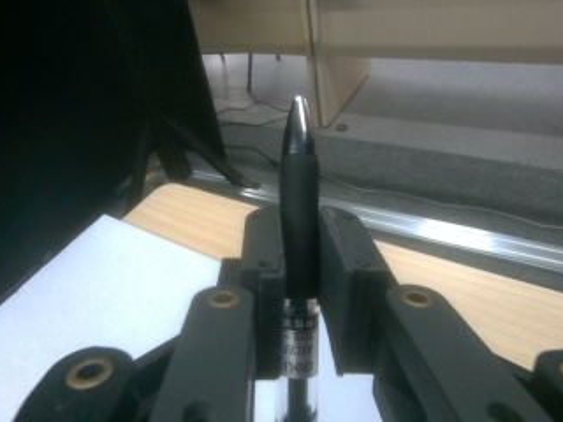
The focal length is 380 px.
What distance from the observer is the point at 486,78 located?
1.894 metres

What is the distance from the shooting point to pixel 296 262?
87 mm

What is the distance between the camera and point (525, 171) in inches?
54.50

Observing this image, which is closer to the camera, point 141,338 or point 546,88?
point 141,338

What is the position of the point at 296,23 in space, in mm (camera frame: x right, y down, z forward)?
(55, -720, 1469)

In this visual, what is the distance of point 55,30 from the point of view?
99.1 cm

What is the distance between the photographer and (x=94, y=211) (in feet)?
4.077

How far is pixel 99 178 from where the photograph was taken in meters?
1.234

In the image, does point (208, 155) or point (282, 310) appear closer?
point (282, 310)

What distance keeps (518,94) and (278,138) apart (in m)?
1.091

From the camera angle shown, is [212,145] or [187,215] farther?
[212,145]

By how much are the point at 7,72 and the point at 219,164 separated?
2.374ft

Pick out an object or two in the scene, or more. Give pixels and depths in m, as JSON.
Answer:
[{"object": "black pen", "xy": [298, 203], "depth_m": 0.087}]

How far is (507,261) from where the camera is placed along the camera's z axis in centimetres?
114.2

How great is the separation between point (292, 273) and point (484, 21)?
4.808 feet

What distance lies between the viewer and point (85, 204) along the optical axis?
1204 mm

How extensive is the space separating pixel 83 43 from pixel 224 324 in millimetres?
1266

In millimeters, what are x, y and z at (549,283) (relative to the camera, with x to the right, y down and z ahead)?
(733, 200, 1073)
